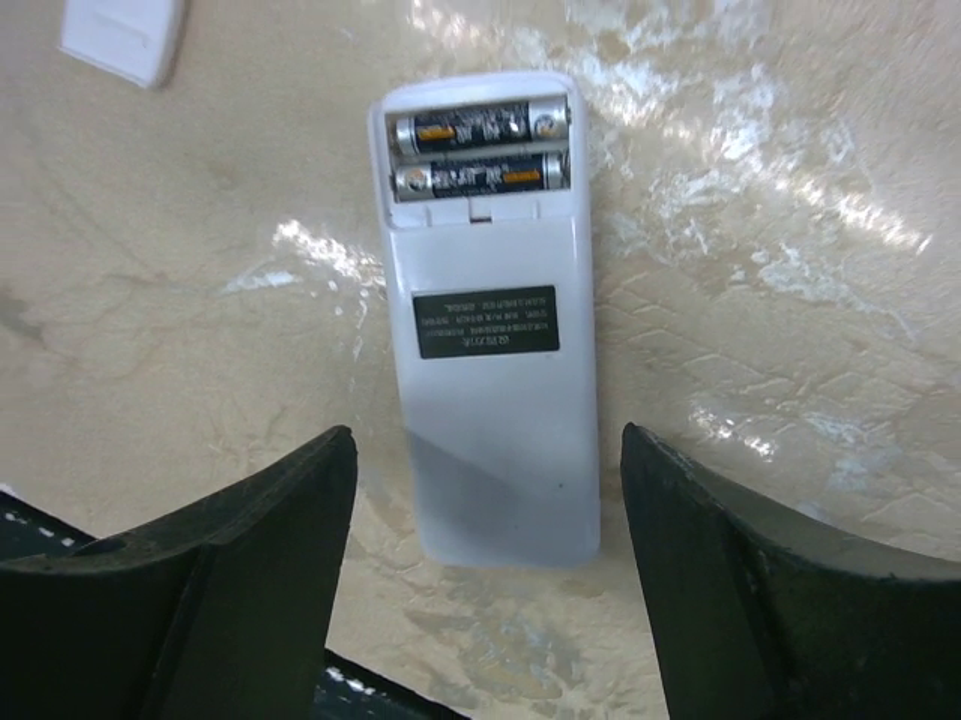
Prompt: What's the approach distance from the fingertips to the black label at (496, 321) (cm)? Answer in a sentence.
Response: Ignoring sideways offset, the black label at (496, 321) is ahead of the fingertips along the gripper's pointing direction by 2.4 cm.

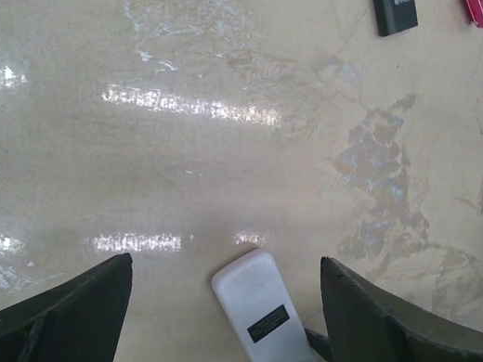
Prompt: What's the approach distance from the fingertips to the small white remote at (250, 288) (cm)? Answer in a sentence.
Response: Ignoring sideways offset, the small white remote at (250, 288) is ahead of the fingertips along the gripper's pointing direction by 6.1 cm.

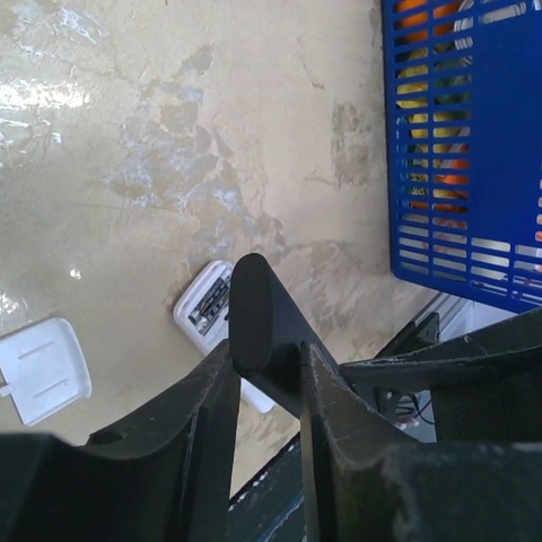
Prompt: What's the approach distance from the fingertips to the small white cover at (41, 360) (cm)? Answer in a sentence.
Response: Ignoring sideways offset, the small white cover at (41, 360) is ahead of the fingertips along the gripper's pointing direction by 3.6 cm.

